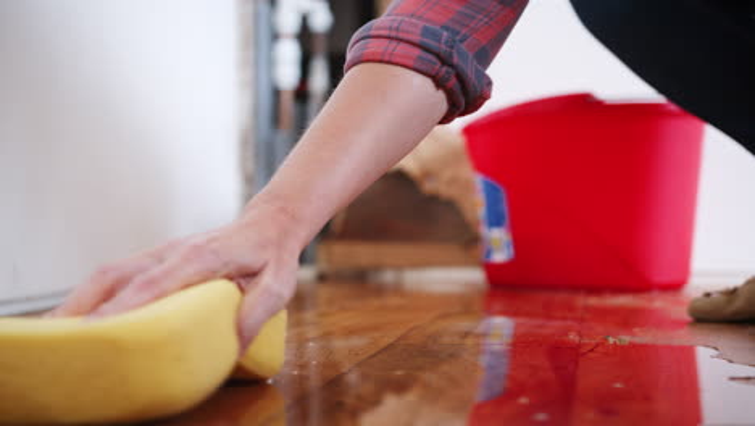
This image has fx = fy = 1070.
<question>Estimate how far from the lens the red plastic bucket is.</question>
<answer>about 1580 mm</answer>
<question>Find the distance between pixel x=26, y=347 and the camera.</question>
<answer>about 593 mm</answer>
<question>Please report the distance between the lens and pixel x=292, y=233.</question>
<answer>about 682 mm</answer>
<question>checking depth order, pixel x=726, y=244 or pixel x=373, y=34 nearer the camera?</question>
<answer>pixel x=373, y=34</answer>
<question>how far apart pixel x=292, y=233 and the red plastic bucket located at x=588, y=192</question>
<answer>about 971 mm</answer>
